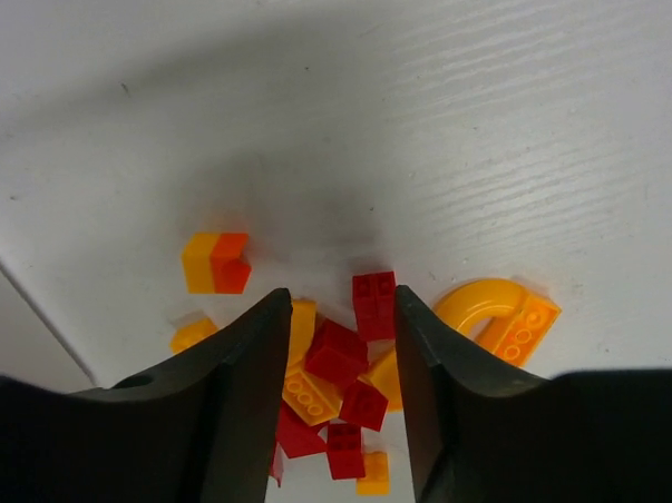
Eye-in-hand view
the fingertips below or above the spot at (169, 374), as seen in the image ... above
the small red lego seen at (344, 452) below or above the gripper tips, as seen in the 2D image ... below
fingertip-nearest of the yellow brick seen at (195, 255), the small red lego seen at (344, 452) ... yellow brick
